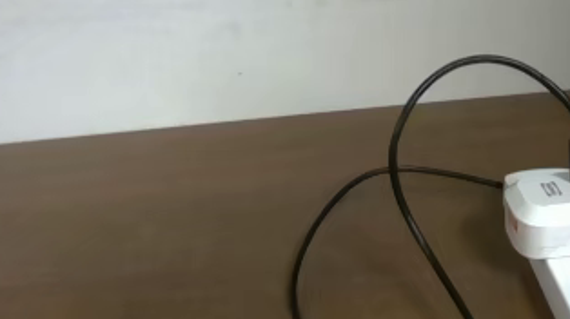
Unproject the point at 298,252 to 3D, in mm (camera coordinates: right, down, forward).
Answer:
(11, 66, 413)

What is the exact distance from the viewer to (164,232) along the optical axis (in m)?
0.461

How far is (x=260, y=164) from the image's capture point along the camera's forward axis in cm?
54.1

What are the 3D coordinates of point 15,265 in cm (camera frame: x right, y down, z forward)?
(-19.6, 7.9, 45.1)

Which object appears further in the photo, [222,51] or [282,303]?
[222,51]

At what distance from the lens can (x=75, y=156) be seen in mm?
607

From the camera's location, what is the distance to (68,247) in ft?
1.519

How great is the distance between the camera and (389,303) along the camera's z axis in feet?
1.162

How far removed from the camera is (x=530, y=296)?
1.112ft

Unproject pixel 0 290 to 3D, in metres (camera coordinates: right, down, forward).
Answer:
(-0.195, 0.092, 0.426)

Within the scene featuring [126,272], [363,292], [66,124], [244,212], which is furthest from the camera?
[66,124]

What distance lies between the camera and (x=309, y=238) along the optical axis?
0.427 m

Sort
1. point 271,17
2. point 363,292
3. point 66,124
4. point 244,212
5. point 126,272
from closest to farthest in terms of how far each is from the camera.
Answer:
point 363,292
point 126,272
point 244,212
point 271,17
point 66,124

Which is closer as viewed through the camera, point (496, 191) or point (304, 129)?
point (496, 191)

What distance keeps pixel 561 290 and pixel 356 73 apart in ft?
1.133

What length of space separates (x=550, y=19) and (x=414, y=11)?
0.446ft

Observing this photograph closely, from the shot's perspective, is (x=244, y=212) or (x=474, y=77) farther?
(x=474, y=77)

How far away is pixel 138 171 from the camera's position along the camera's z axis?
55.9 cm

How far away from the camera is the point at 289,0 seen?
0.574 m

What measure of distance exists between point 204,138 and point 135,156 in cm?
6.8

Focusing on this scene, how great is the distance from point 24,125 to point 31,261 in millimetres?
243

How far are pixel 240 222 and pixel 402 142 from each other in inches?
6.91

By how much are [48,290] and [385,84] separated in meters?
0.366
